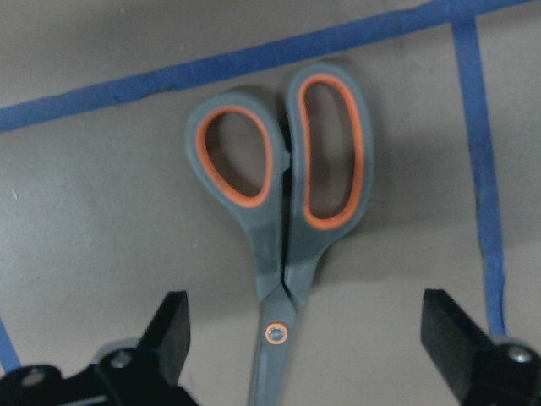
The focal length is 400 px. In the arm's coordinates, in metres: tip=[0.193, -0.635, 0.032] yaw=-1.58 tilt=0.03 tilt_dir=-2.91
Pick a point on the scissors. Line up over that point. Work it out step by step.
Scissors: pixel (286, 266)
Going straight down, the gripper lands at: (303, 277)
Offset right in the image ≈ -0.008 m
Offset up in the image ≈ 0.005 m
Image right, in the arm's axes = (cos(yaw), sin(yaw)) = (cos(-1.58), sin(-1.58)) = (-0.009, -1.000)
Image up, in the arm's axes = (-sin(yaw), cos(yaw)) = (1.000, -0.009)
Move = offset right · image right + offset up · image up = -0.008 · (-0.009, -1.000) + 0.005 · (1.000, -0.009) = (0.005, 0.008) m
New position = tip + move = (0.193, -0.635) + (0.005, 0.008) = (0.198, -0.627) m
Length of the move = √(0.005² + 0.008²) = 0.009 m
Lined up already (within 0.02 m)? 0.009 < 0.02, so yes
